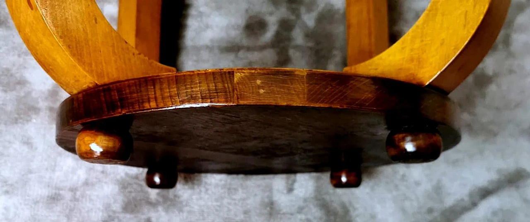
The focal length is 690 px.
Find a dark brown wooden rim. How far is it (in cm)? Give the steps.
Location: (257, 93)
Edges: (60, 106), (444, 96)
Size in the image = √((444 − 60)² + (106 − 96)²) = 384 px
True size ≈ 35.6 cm
Depth = focal length × true size ÷ size in the image = 690 × 35.6 ÷ 384 = 64.0 cm
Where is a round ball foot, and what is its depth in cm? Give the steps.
Location: (104, 145)
Edges: (75, 142), (132, 148)
Size in the image = √((132 − 75)² + (148 − 142)²) = 57 px
True size ≈ 5.7 cm
Depth = focal length × true size ÷ size in the image = 690 × 5.7 ÷ 57 = 69.0 cm
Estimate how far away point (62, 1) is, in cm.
68.6
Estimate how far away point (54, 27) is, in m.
0.678
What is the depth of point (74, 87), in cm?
69.2
